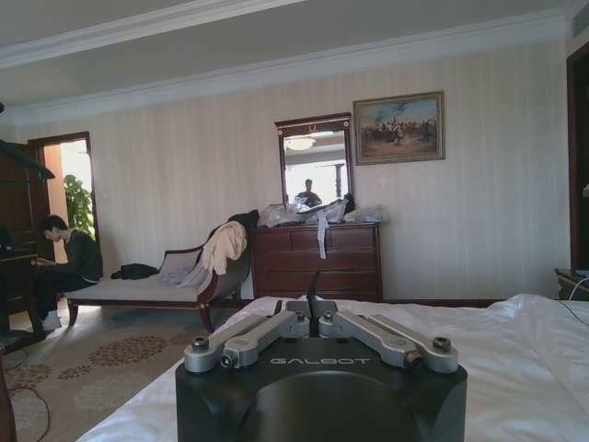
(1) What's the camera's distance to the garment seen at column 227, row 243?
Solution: 3072 mm
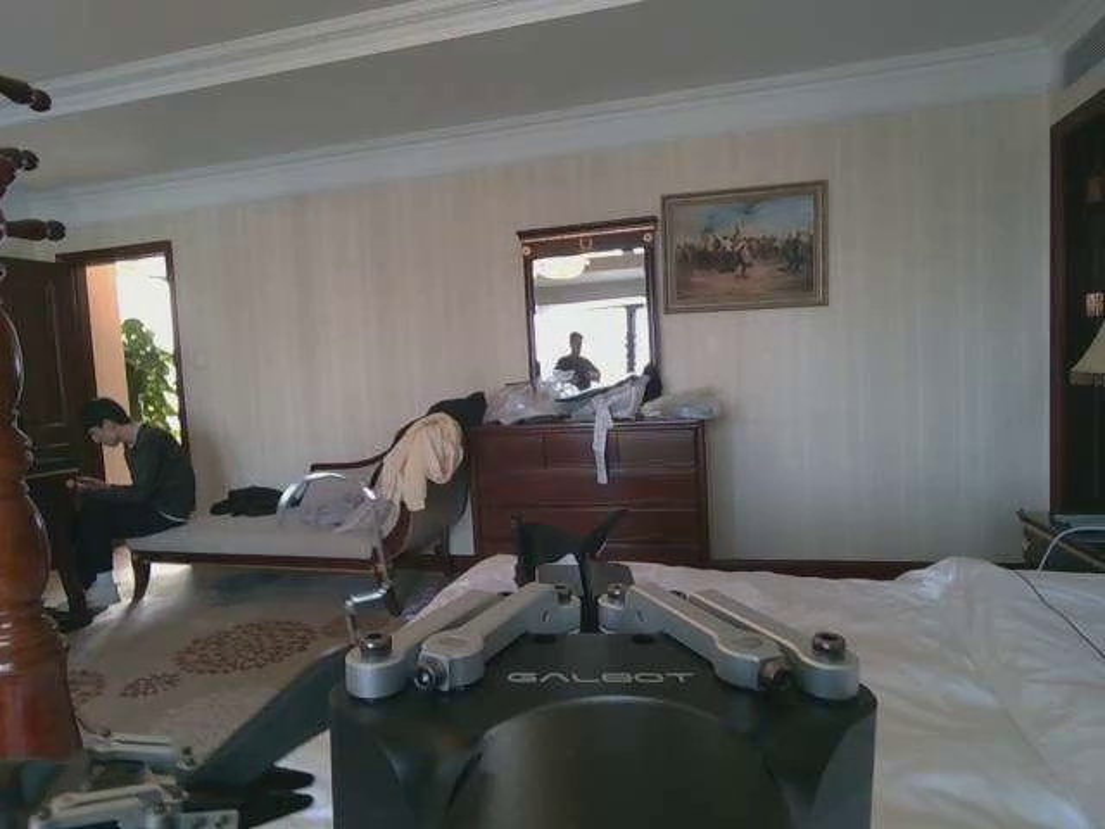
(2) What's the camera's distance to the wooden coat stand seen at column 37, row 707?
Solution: 818 mm
